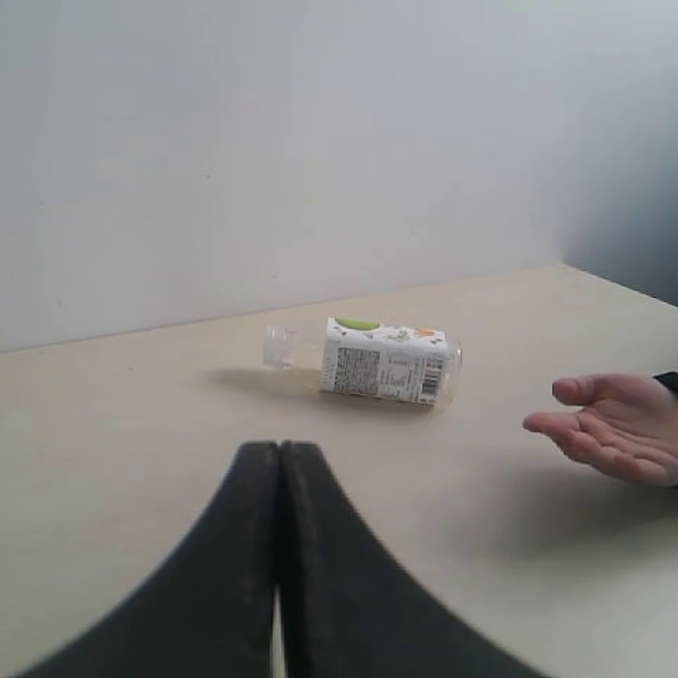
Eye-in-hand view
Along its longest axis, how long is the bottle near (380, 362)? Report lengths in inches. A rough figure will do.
Roughly 7 inches at its longest.

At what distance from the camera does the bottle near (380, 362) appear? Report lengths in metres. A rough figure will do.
About 0.62 metres from the camera.

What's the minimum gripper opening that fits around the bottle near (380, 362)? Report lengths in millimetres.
Somewhere near 67 millimetres.

